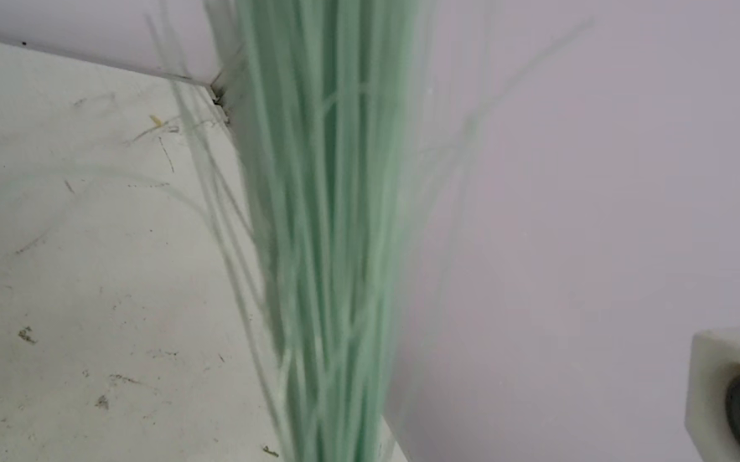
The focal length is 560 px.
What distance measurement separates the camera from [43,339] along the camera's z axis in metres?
0.326

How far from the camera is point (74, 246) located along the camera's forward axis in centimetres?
37.8

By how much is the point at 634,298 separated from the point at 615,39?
20.7 cm

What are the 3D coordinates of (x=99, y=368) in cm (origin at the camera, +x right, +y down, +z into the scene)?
(-16.8, 8.0, 34.1)

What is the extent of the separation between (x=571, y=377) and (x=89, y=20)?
52.4 centimetres

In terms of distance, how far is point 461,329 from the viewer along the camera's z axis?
57.2 cm

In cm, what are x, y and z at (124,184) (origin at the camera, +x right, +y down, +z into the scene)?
(-19.5, -3.3, 44.6)

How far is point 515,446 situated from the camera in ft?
1.805

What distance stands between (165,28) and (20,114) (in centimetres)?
19.2

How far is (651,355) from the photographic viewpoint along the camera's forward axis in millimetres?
491

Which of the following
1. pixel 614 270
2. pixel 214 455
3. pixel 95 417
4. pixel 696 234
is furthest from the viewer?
pixel 614 270

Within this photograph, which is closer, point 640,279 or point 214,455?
point 214,455

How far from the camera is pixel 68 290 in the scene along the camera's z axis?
0.356m

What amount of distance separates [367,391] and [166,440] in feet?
1.090

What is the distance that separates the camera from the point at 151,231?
0.440 m

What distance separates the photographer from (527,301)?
0.539m

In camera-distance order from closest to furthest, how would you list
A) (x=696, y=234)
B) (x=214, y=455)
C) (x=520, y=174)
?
(x=214, y=455) < (x=696, y=234) < (x=520, y=174)

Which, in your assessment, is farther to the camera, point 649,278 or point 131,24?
point 131,24

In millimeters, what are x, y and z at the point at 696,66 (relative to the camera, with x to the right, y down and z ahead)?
(258, -121, 465)

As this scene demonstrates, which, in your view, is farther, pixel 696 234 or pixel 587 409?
pixel 587 409

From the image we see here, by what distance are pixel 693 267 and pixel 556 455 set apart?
0.665 feet

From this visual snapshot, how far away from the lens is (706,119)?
46.4cm
